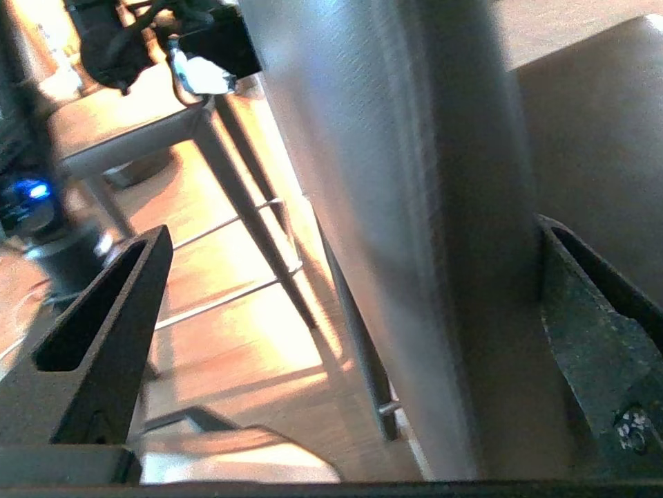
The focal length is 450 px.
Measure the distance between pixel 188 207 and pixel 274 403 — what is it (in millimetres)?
974

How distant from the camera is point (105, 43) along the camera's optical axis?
42.7 centimetres

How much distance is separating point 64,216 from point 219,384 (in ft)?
1.97

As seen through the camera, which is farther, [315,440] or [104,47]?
[315,440]

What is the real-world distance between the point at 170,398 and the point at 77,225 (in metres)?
0.62

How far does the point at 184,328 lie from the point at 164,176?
3.293 feet

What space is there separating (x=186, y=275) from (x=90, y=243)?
836mm

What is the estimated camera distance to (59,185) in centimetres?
48.1

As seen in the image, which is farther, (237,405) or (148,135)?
(237,405)

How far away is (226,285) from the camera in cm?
123.3

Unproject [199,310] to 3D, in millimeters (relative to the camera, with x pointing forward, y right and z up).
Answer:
(1187, -359, -169)

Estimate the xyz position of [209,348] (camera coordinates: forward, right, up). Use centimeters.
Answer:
(107.4, -30.0, -24.4)

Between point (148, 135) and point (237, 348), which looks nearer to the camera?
point (148, 135)

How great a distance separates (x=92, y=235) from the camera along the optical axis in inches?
20.08

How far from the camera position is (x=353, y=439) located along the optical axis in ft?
2.64

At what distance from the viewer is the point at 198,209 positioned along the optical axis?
1.61 meters

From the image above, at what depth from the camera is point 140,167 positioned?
1952 millimetres

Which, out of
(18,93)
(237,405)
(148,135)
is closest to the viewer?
(18,93)

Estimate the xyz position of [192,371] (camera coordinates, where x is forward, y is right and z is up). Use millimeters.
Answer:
(1037, -331, -290)

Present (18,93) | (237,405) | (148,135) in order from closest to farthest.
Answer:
(18,93) < (148,135) < (237,405)

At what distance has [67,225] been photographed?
495 millimetres

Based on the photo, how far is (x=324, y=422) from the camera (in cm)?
84.3

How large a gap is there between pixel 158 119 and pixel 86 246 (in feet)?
0.92
